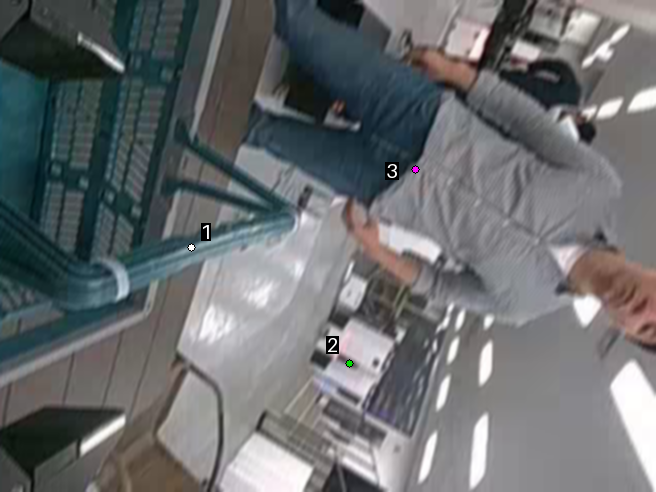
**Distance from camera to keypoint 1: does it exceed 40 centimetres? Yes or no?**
no

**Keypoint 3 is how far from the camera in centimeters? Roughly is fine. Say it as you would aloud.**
one hundred nineteen centimetres

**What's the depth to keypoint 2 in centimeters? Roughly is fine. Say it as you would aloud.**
six hundred eighty-eight centimetres

